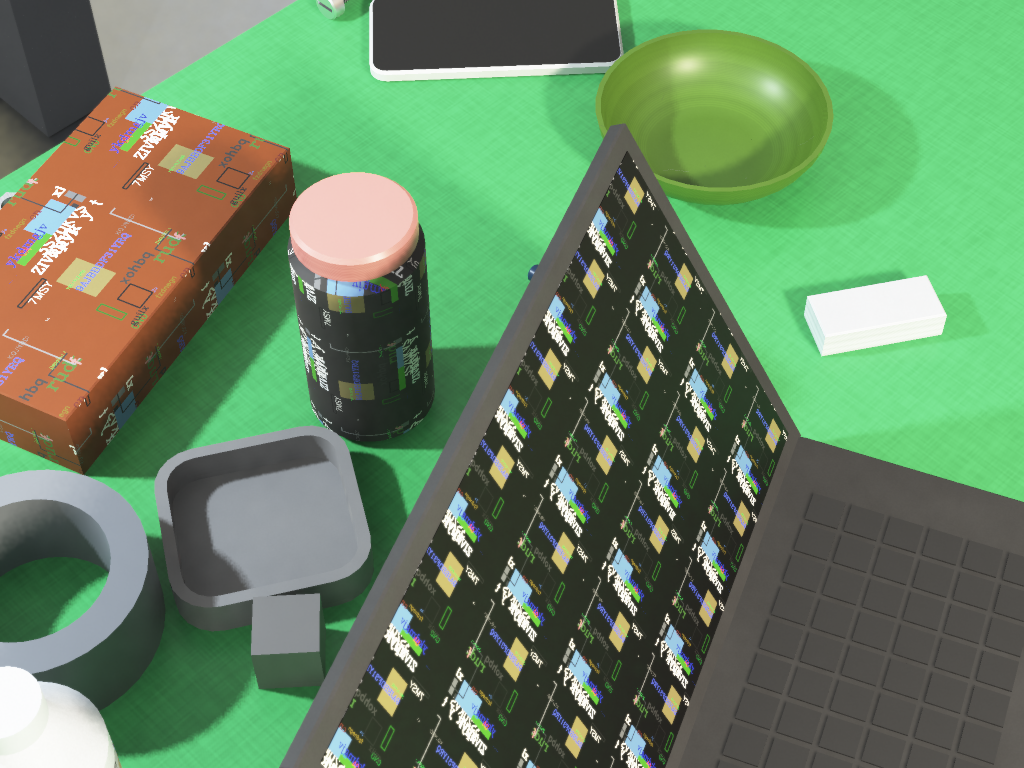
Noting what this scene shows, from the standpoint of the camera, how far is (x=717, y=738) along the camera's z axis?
0.79 meters

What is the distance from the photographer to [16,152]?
232.3cm

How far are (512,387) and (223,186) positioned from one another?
1.046 feet

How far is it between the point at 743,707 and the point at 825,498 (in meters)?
0.12

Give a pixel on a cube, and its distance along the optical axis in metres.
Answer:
(288,641), 0.800 metres

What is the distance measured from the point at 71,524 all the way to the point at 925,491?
407mm

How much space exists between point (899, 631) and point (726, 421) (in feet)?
0.41

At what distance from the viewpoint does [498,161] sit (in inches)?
40.67

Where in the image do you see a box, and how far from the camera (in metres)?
[123, 264], 0.923 metres

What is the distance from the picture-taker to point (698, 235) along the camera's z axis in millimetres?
995

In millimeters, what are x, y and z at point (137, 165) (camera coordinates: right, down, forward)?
(-202, -118, 968)

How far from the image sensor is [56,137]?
2340 mm

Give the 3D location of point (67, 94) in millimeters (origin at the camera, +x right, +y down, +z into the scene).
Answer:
(-572, -373, 2316)

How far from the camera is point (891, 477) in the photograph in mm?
876

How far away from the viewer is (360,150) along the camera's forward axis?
1.04 m

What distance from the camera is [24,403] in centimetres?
86.7

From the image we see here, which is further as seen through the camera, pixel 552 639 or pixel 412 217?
pixel 412 217

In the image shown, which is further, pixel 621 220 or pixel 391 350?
pixel 391 350

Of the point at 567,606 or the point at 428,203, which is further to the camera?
the point at 428,203
